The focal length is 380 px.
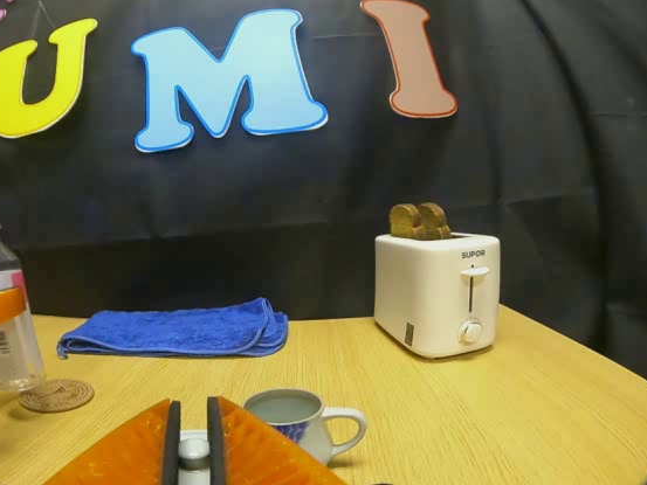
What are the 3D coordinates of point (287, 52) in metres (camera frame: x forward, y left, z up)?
(0.624, 0.039, 0.403)

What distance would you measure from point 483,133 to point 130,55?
0.725 metres

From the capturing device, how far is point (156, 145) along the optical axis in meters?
0.595

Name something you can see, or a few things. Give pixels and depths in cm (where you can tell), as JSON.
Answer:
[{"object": "coaster", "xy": [55, 395], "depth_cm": 30.1}, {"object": "table", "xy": [491, 443]}, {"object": "teapot lid", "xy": [195, 484]}, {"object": "bottle", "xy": [13, 357], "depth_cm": 21.9}, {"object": "white toaster", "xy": [436, 293], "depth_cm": 44.5}, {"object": "folded blue cloth", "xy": [176, 332], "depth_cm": 51.6}]

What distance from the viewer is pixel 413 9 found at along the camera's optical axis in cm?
65.9

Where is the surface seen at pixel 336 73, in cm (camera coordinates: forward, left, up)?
(63.8, -4.7, 35.1)

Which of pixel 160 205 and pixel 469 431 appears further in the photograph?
pixel 160 205

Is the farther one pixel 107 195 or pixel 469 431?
pixel 107 195

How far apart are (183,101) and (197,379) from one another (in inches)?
20.95

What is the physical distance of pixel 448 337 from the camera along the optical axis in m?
0.444

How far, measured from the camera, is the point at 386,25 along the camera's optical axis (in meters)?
0.650

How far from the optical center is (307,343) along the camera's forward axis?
550 millimetres

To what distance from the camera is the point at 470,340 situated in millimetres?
440

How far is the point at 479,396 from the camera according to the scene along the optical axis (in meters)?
0.352

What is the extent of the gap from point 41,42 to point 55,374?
2.606 ft

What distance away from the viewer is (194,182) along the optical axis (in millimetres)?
612

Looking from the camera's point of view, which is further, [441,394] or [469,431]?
[441,394]

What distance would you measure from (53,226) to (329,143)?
21.65 inches
